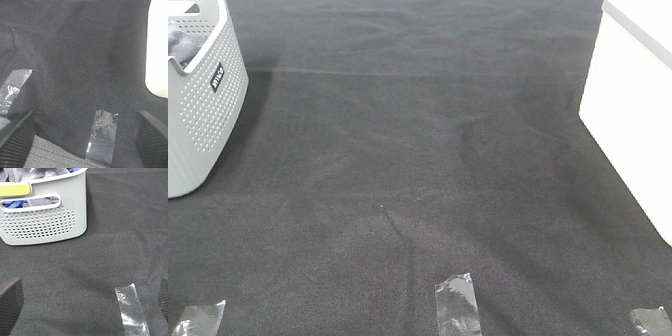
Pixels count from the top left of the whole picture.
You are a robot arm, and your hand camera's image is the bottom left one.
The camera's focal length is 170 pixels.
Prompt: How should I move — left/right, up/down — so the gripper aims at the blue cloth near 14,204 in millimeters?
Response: left 178 mm, then up 14 mm

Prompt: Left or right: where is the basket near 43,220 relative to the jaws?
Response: left

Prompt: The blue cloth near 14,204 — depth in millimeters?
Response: 416 mm

